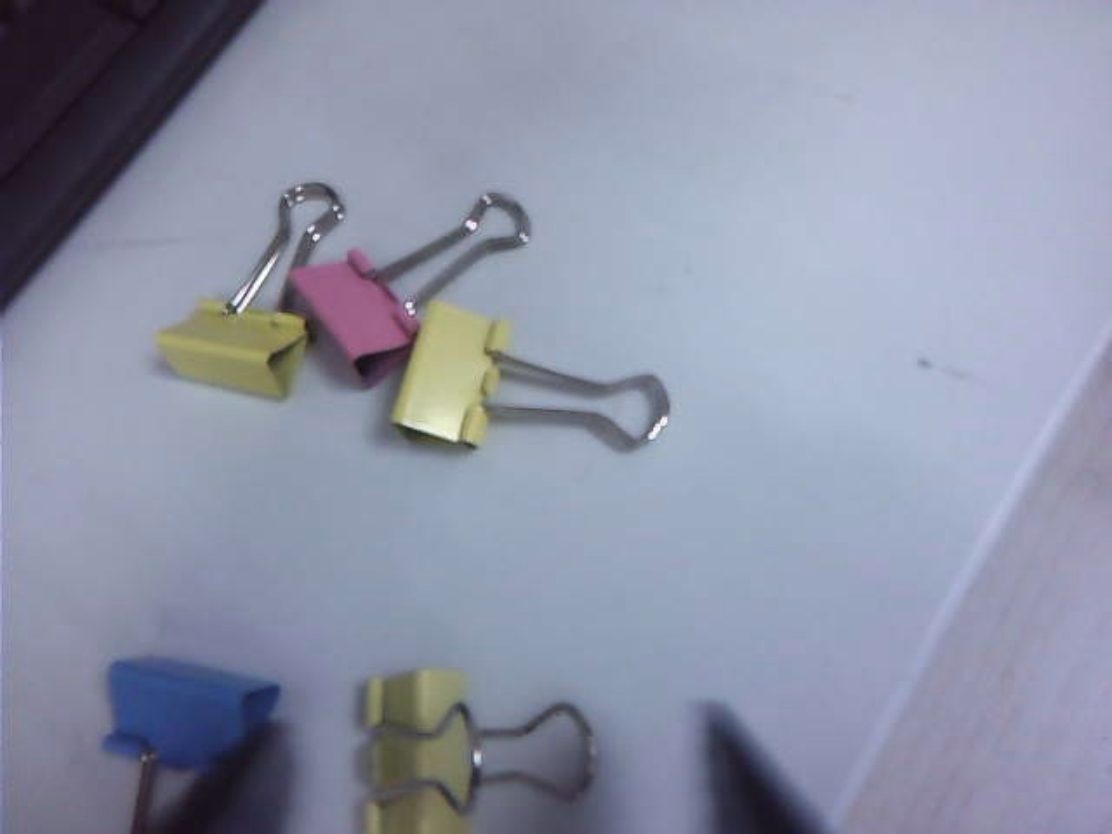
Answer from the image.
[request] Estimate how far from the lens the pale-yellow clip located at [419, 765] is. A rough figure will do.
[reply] 12 centimeters.
